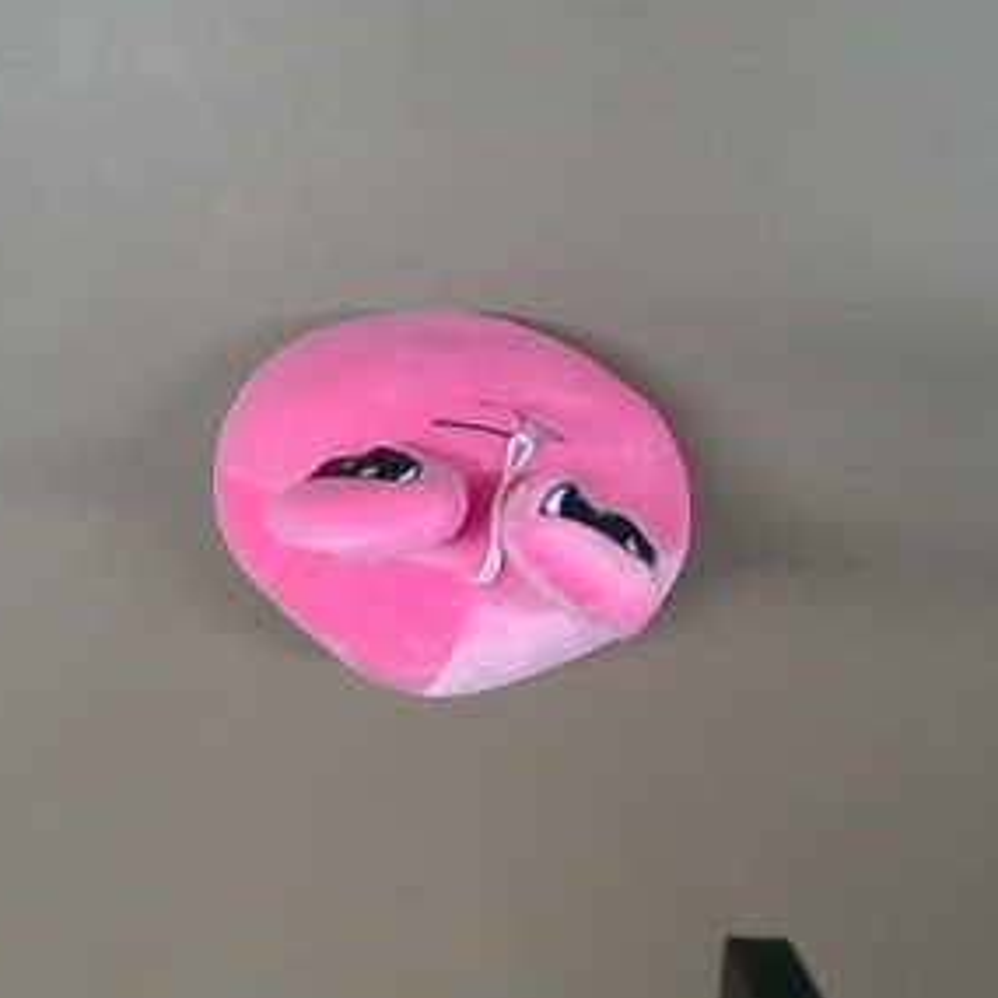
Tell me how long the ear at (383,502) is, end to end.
62 millimeters

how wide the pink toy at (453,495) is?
168 millimeters

